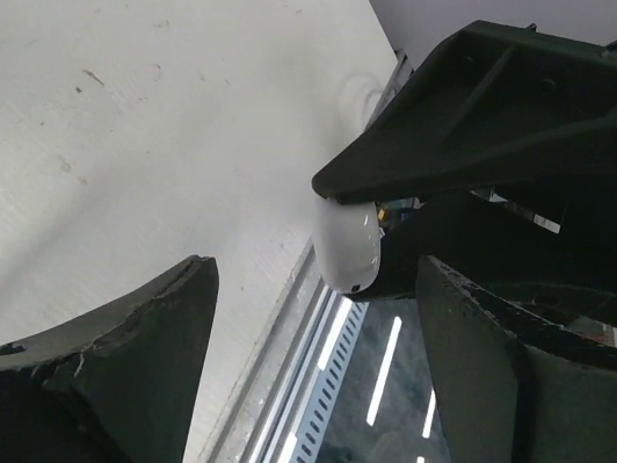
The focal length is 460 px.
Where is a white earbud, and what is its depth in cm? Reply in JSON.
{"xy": [345, 228], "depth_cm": 14.8}
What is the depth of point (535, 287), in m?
0.17
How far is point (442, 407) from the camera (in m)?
0.11
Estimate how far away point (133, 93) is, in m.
0.33
